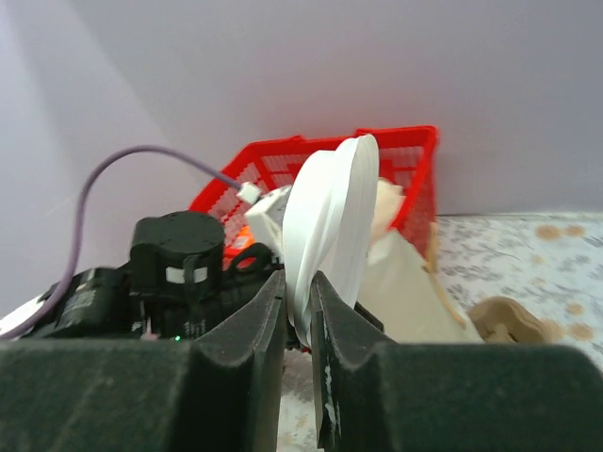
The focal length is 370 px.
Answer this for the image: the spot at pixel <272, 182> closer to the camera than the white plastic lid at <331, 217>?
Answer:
no
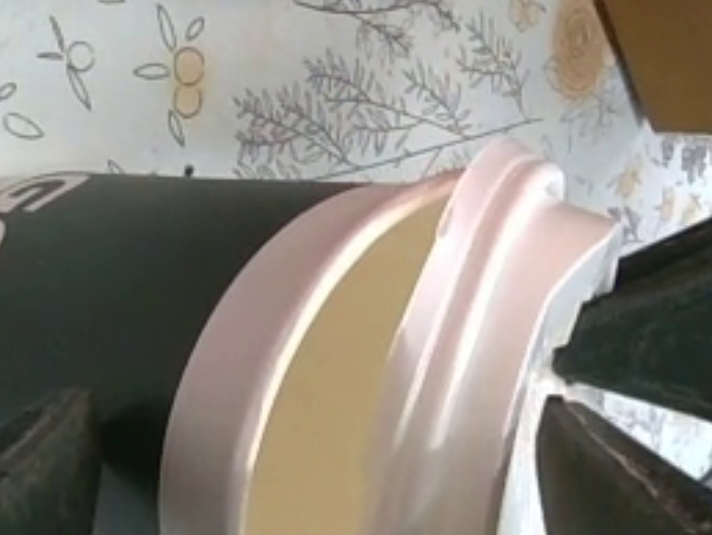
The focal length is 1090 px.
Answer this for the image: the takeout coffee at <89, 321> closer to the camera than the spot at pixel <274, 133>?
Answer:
yes
